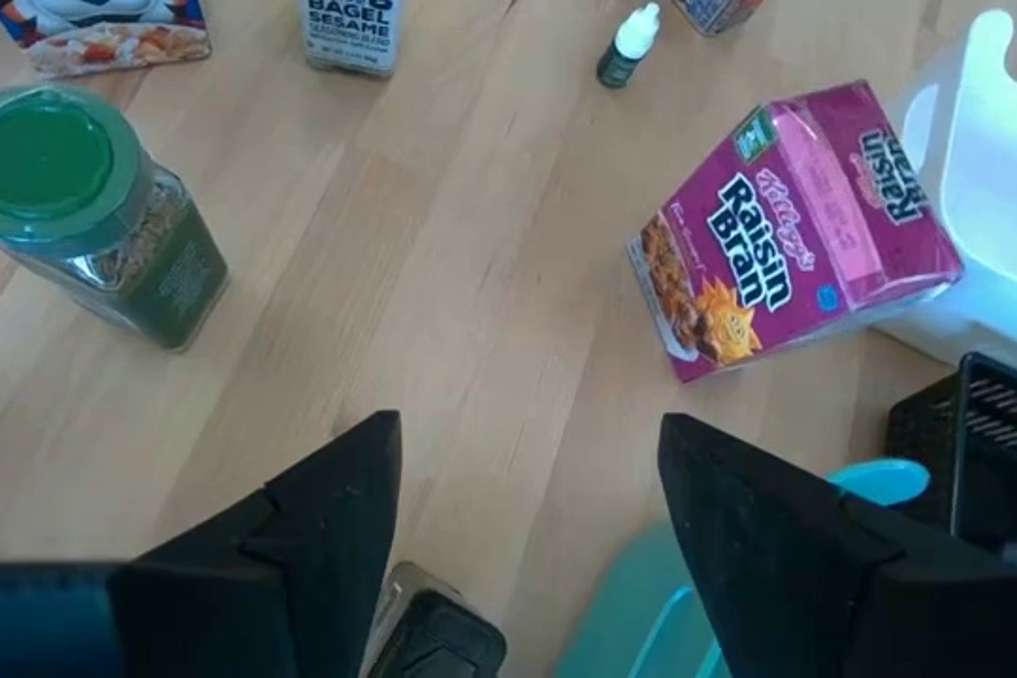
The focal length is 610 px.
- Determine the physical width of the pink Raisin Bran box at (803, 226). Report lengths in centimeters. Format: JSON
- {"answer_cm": 7.2}
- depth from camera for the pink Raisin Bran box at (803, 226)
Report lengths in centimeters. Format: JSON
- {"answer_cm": 18.5}
